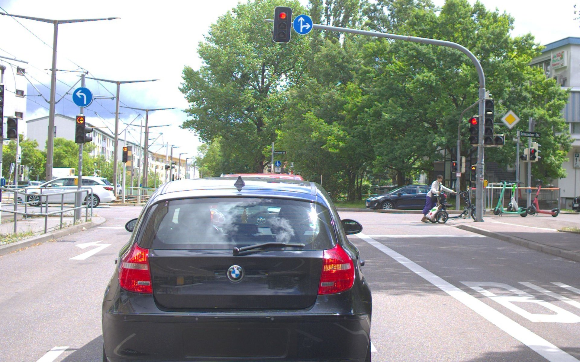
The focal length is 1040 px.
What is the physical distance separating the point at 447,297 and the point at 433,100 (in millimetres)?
52678

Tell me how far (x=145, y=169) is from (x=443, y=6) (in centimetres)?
2530

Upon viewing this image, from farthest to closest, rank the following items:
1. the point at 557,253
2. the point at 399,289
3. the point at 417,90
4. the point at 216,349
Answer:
the point at 417,90 > the point at 557,253 > the point at 399,289 > the point at 216,349

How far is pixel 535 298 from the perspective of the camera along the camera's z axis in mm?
12504

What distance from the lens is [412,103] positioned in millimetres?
58825

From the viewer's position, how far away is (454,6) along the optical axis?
73042 mm

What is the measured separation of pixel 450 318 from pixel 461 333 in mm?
1090

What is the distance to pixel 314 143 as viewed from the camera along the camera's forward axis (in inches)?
2747

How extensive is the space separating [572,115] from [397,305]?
54.4 meters

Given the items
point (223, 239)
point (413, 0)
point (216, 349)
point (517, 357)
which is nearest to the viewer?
point (216, 349)

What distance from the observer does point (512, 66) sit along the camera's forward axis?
5650 cm

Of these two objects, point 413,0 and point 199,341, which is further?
point 413,0

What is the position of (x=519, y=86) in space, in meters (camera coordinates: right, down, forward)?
(12.68, -4.99, 56.81)

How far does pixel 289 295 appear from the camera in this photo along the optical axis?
6.06 m

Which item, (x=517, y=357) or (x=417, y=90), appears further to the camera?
(x=417, y=90)

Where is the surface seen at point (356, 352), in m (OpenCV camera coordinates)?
(0.40, 1.02, 6.09)

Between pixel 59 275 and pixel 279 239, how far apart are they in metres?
8.42

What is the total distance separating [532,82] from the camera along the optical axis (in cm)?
5829

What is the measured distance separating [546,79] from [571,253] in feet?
142

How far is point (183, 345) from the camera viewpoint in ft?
19.7

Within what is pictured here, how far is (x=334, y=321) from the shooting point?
19.7 ft

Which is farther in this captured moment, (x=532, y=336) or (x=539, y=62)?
(x=539, y=62)

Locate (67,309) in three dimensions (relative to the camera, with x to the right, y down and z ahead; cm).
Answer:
(-235, 140, 1102)
